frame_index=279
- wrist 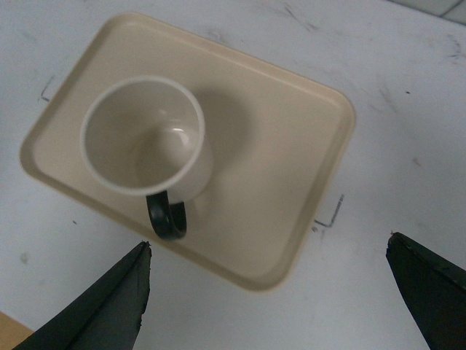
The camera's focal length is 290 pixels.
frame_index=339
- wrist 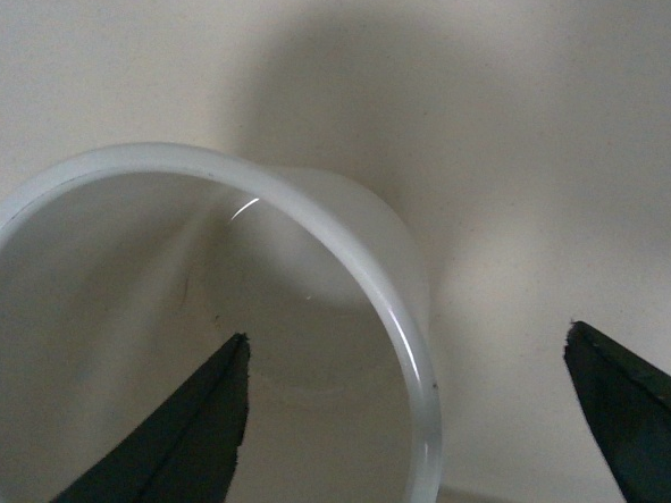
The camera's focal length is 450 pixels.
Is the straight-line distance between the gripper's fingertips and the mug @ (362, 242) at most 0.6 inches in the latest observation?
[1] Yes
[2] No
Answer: 2
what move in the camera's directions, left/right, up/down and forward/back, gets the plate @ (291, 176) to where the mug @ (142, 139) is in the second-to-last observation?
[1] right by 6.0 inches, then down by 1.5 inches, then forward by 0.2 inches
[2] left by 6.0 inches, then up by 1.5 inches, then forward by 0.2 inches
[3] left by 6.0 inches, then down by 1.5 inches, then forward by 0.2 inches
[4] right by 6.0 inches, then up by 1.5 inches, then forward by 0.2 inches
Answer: 2
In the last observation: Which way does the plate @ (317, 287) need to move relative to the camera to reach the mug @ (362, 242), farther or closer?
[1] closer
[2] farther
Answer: 1
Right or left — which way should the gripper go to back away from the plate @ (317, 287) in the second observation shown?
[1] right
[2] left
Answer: 1
